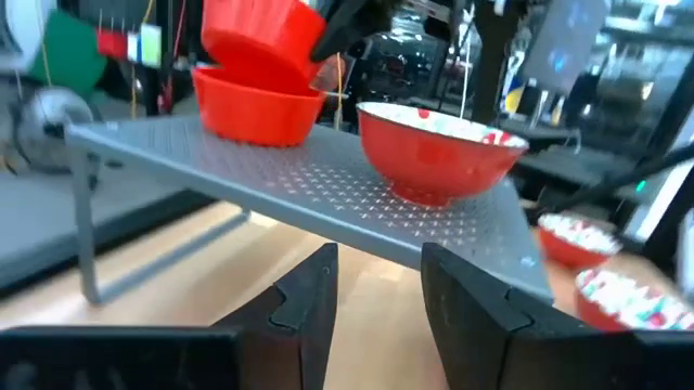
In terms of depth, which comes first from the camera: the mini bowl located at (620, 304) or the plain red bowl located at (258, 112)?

the plain red bowl

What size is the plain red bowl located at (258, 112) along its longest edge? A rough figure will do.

4 inches

